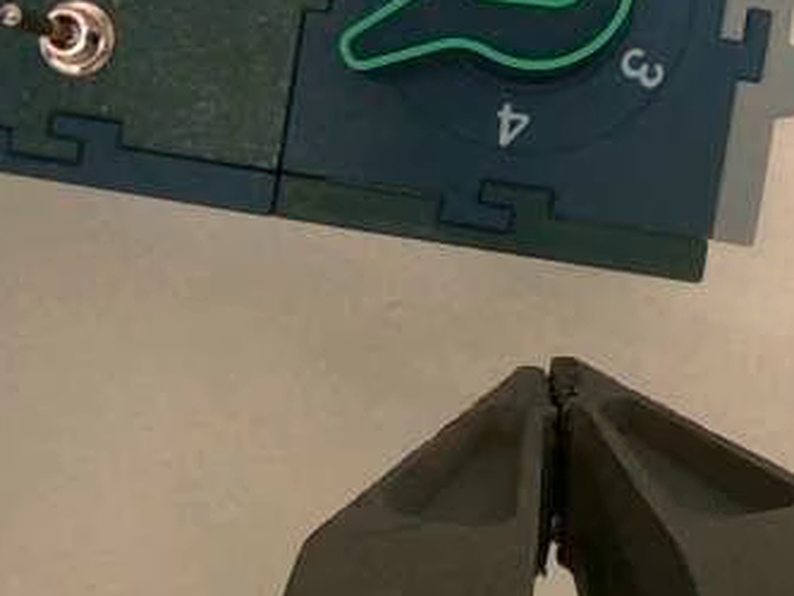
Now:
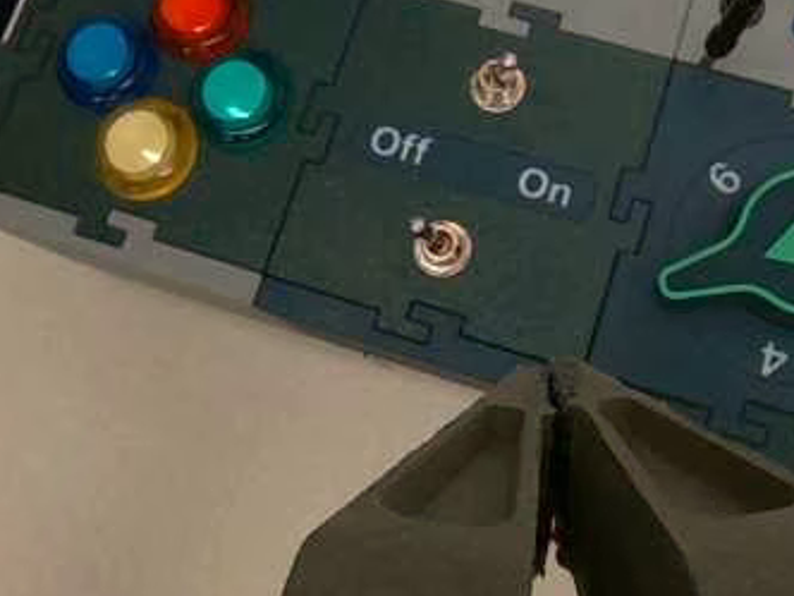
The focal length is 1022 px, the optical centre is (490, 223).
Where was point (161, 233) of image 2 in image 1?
out of view
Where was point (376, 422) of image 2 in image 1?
[102, 242]
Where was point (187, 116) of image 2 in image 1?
out of view
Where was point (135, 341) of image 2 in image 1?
out of view
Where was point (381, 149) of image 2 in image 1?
out of view
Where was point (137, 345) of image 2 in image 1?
out of view
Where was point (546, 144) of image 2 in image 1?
out of view
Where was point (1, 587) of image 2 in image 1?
out of view
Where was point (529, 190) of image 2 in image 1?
out of view
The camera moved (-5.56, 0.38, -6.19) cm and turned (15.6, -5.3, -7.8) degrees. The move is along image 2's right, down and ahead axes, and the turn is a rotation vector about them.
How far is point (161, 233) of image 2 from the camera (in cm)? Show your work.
In image 1: out of view, so can't triangulate
Depth by eye ~ 31.2 cm
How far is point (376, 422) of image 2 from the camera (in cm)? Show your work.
In image 1: (102, 242)
Lens distortion: small
With the camera's turn undone = (102, 242) rotated by (-15.6, 5.3, 7.8) degrees = (177, 475)
Shift in x = 177 - 376 = -199 px
Pixels from centre = 177 - 490 = -313 px
Depth = (focal length * move right - pixels from centre * move ahead) / shift = (1022 * (-5.56) - (-313) * (-6.19)) / (-199) = (-5682.32 - 1937.47) / (-199) = -7619.79 / (-199) = 38.3 cm
